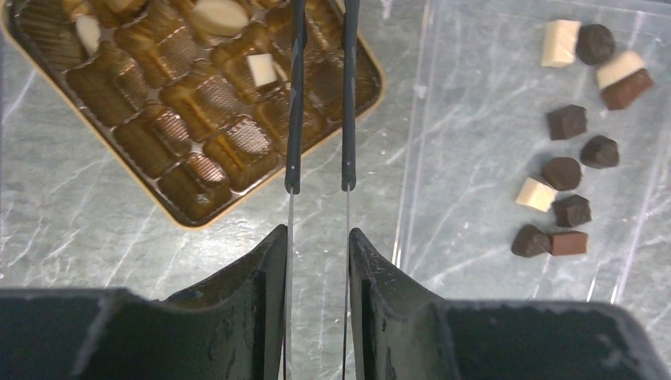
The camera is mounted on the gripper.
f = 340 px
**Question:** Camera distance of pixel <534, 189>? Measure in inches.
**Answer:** 12.2 in

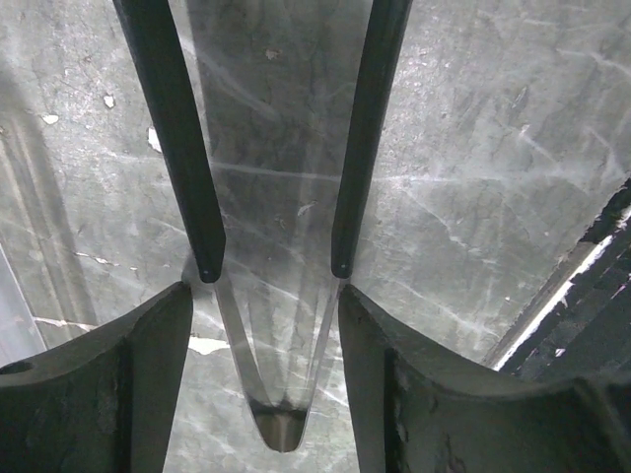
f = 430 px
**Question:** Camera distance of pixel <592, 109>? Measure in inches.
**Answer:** 4.6 in

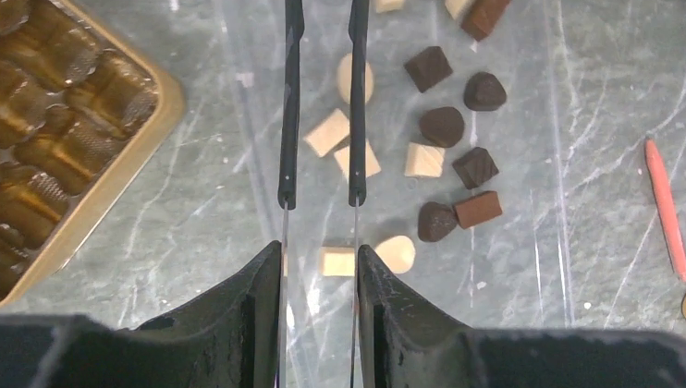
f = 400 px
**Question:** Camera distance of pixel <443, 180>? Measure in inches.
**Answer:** 13.0 in

